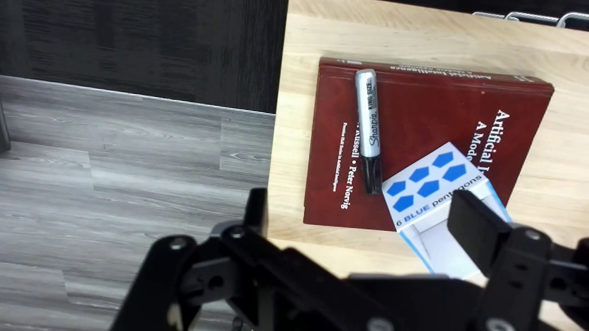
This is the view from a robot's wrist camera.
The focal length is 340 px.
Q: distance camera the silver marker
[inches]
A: 12.9 inches.
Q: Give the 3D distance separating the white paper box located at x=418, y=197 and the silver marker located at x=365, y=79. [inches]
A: 5.0 inches.
